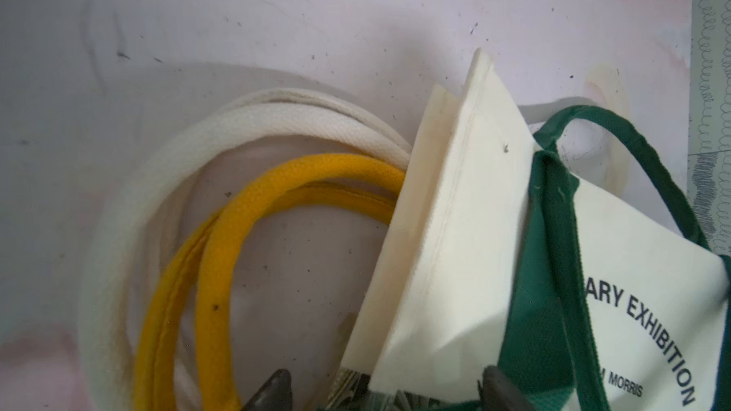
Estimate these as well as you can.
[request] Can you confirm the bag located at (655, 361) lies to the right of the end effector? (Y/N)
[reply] Y.
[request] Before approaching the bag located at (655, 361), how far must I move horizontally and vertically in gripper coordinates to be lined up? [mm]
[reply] The in-plane displacement from the gripper axis to the bag located at (655, 361) amounts to 186 mm right and 76 mm down.
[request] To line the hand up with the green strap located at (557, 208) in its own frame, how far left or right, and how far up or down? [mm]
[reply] It's 87 mm right and 32 mm up in the gripper's frame.
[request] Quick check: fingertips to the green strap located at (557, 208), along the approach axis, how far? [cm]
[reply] About 6.8 cm.
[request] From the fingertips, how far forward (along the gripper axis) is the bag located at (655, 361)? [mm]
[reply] 69 mm more.
